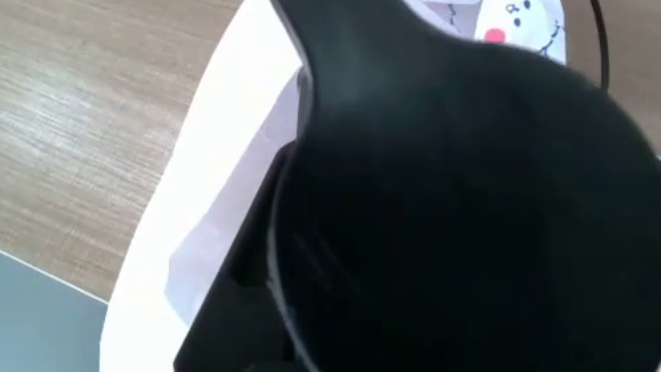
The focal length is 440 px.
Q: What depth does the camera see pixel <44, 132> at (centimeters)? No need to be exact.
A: About 32 cm
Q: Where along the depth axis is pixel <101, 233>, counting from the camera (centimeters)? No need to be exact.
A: About 29 cm
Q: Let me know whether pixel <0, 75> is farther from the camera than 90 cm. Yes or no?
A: No
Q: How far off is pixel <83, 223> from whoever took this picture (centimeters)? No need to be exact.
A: About 29 cm
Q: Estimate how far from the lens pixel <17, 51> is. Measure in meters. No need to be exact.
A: About 0.35 m
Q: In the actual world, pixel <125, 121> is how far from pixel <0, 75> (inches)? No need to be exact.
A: About 5 in
